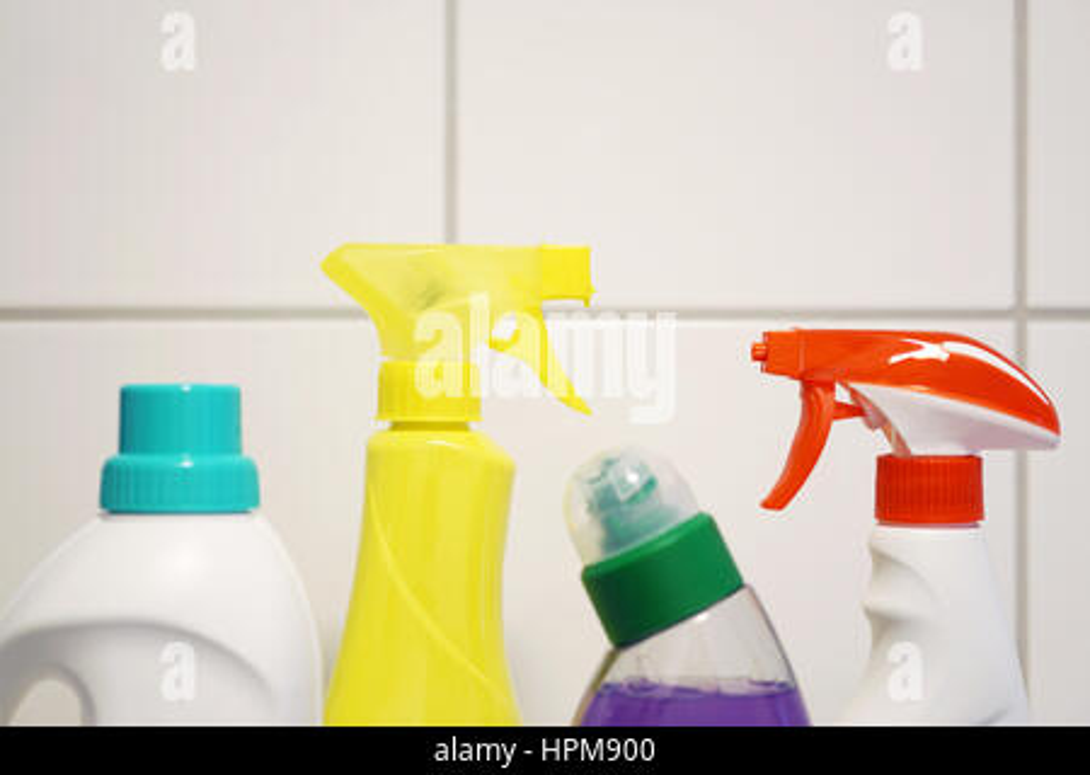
The small bottle with purple liquid at (672, 606) is approximately 9.2 centimeters in width.
To grasp the white spray bottle at (924, 509), the gripper must open about 9.7 centimeters.
At full length, the yellow spray nozzle at (461, 313) measures close to 8.9 centimeters.
In the real world, the longest dimension of the spray nozzle at (904, 395) is about 9.6 centimeters.
